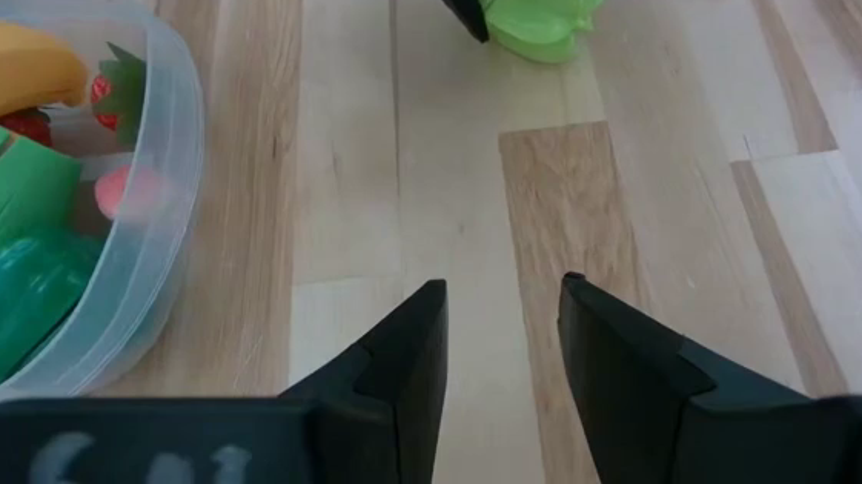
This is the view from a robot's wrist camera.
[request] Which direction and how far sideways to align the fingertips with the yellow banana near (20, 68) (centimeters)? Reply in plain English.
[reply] For the yellow banana near (20, 68): 17.1 cm left.
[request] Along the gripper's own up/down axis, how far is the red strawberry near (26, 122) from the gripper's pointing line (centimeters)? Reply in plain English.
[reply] About 2.2 cm up.
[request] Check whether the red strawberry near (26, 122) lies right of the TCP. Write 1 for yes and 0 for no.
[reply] 0
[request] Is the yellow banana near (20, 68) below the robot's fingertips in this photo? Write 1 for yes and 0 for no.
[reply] 0.
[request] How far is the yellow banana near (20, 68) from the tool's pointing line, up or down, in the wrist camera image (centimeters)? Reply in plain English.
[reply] 4.3 cm up in the tool frame.
